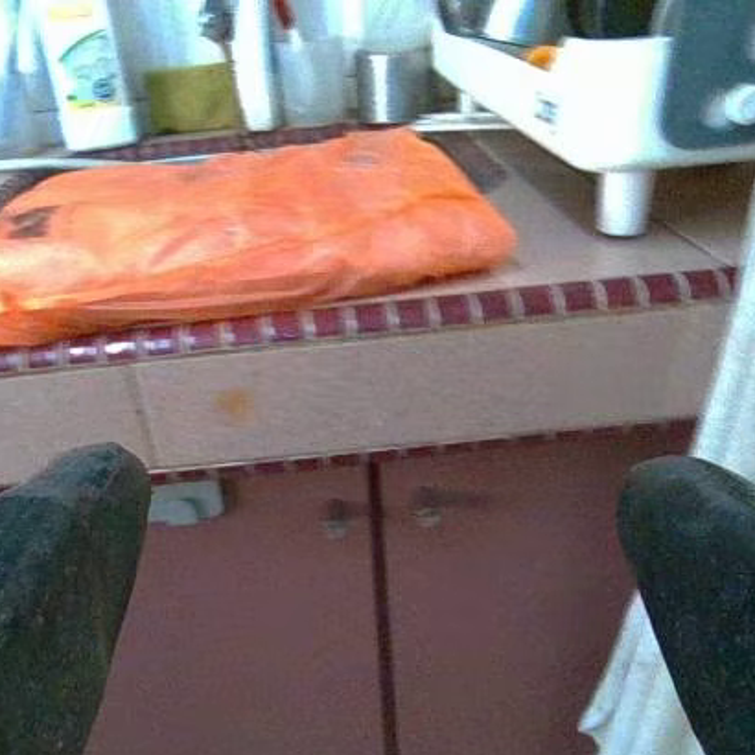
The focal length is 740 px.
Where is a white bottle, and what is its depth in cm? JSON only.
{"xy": [85, 70], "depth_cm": 72.7}
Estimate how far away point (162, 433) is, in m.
0.358
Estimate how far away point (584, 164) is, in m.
0.362
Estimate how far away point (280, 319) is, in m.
0.334
